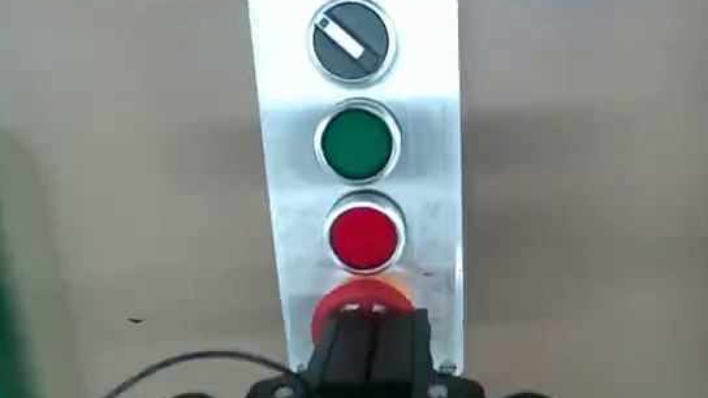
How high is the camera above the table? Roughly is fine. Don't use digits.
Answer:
twenty-four centimetres
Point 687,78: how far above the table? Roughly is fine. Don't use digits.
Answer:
zero centimetres
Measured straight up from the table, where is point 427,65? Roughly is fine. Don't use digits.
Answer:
seven centimetres
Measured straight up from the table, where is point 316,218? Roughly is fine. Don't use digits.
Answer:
seven centimetres
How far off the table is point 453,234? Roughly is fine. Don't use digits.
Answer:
seven centimetres
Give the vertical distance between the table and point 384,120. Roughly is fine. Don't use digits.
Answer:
eight centimetres
